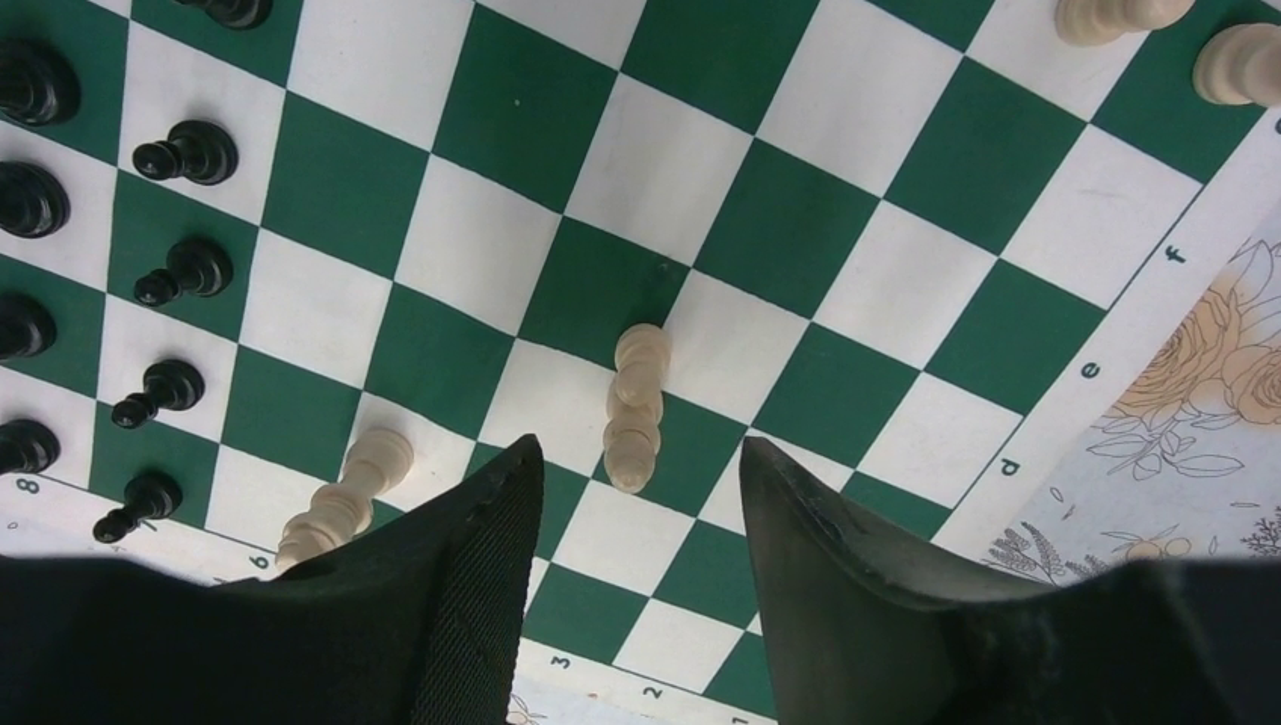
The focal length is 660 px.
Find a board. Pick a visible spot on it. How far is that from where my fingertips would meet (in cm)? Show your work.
Where the fingertips would meet: pixel (643, 450), depth ~ 14.9 cm
Board: pixel (665, 165), depth ~ 16.5 cm
Ahead = object depth - fingertip depth = 16.5 - 14.9 = 1.6 cm
Right of the fingertips ~ 0.6 cm
Down from the fingertips ~ -7.0 cm
Straight-line distance = sqrt(ahead**2 + right**2 + down**2) = sqrt(1.6**2 + 0.6**2 + (-7.0)**2) = 7.2 cm
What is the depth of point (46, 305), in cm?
18.4
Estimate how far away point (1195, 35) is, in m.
0.151
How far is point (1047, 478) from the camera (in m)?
0.204
